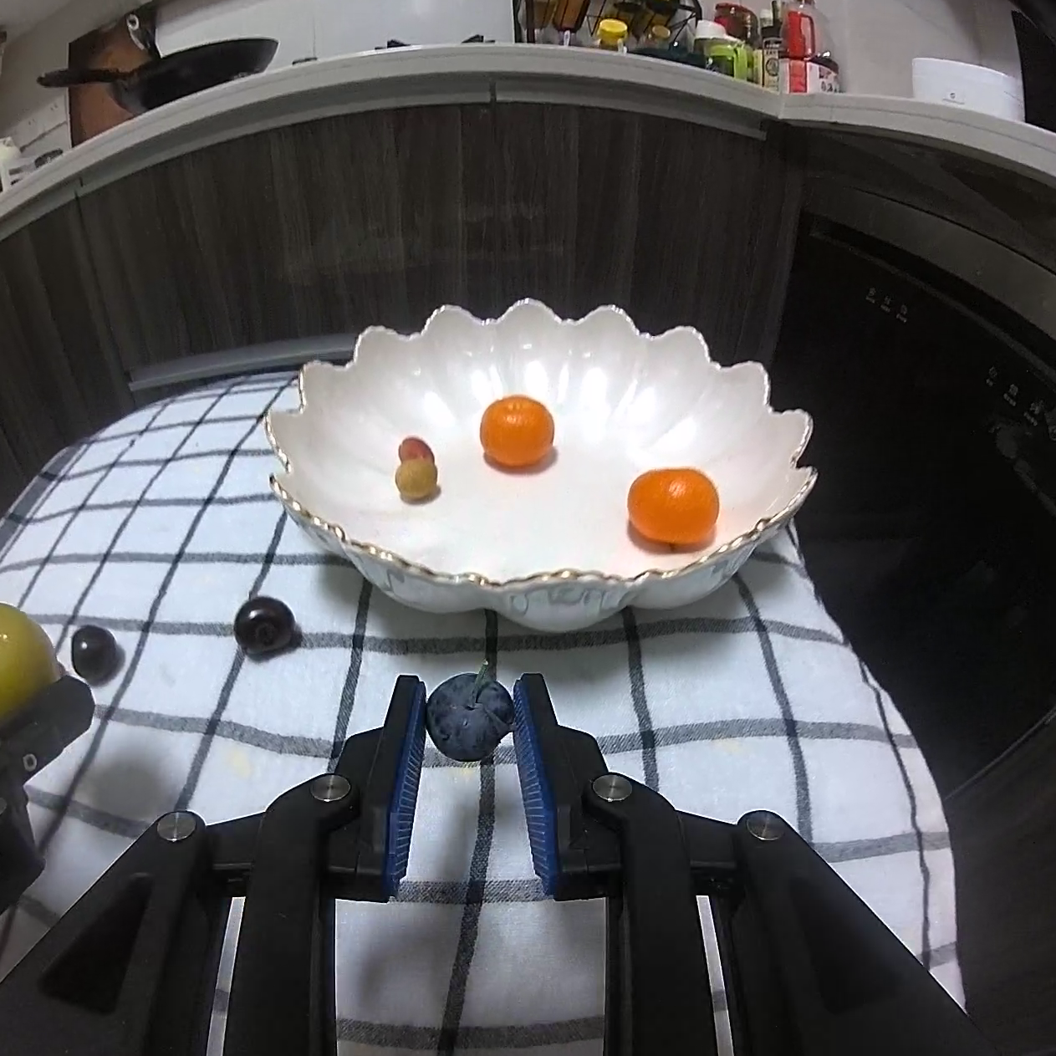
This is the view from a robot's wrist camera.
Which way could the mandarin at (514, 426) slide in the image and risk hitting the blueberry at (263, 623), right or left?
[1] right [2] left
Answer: 2
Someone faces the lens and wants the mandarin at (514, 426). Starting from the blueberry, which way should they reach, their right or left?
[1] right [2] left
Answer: 2
